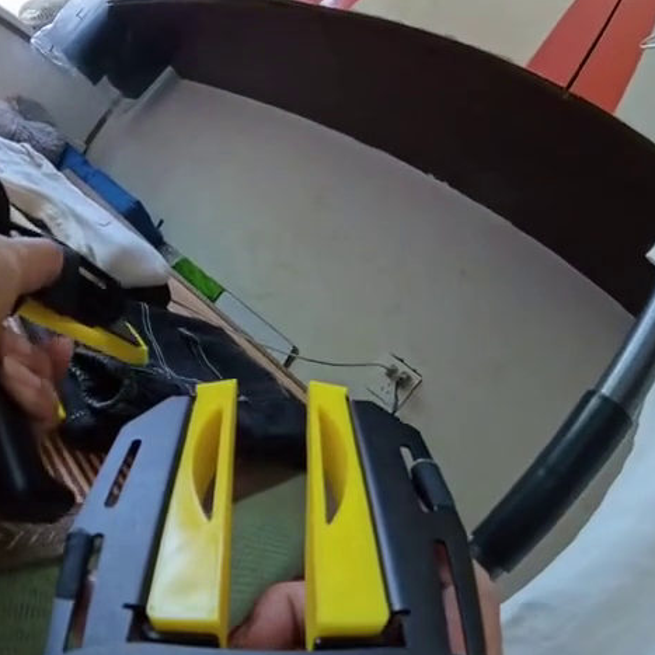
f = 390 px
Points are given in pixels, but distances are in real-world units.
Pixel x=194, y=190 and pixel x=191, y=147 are 26cm apart.
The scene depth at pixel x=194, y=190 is 169cm.
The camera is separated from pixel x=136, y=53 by 173cm.
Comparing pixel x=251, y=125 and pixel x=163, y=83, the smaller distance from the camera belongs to pixel x=251, y=125.
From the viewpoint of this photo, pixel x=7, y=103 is 146cm away.
